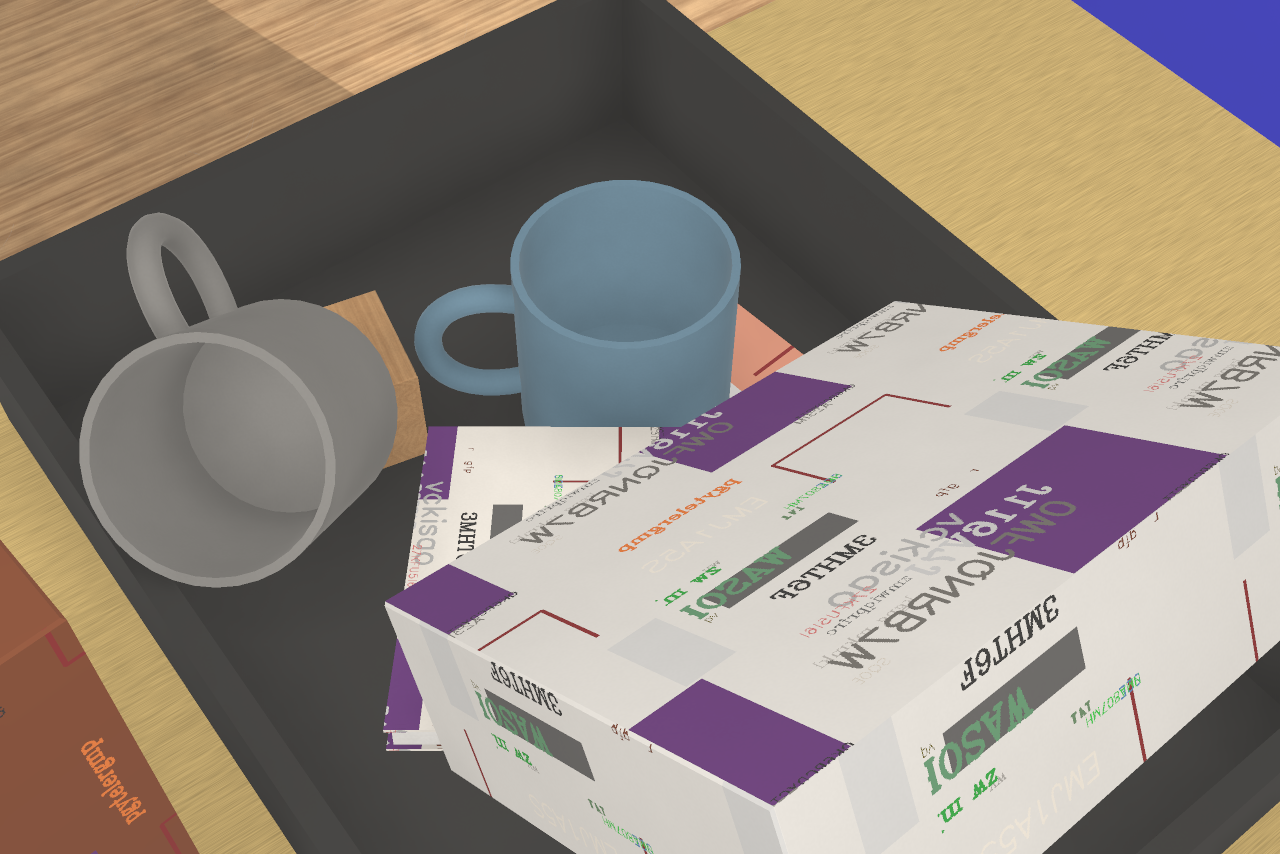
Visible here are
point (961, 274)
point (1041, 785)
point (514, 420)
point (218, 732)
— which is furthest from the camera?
point (514, 420)

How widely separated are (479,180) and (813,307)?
0.15 metres

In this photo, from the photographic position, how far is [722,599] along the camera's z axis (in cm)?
36.6

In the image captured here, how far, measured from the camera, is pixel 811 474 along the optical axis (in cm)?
41.3

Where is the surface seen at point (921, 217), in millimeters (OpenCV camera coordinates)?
(103, -76, 565)

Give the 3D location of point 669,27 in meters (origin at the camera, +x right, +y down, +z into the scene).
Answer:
(0.012, -0.162, 0.631)

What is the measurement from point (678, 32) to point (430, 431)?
0.666 ft

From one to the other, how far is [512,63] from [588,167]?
0.218ft

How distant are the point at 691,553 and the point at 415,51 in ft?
4.46

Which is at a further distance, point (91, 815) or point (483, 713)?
point (483, 713)

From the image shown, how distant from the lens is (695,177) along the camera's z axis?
0.67m

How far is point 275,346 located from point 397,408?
82 mm

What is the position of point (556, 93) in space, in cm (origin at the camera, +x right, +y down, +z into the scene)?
(-3.6, -14.3, 66.3)

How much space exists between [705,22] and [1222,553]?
1.41 m

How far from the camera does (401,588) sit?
21.73 inches

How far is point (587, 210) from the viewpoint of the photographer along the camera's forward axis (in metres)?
0.57

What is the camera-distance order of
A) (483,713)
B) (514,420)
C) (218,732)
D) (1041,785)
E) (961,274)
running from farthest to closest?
(514,420)
(961,274)
(218,732)
(483,713)
(1041,785)

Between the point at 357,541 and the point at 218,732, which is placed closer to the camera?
the point at 218,732

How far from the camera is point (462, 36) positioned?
1669 millimetres

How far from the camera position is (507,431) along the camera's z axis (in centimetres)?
54.1

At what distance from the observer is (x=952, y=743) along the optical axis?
317mm

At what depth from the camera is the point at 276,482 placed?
541mm

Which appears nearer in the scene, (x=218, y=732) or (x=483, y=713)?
(x=483, y=713)
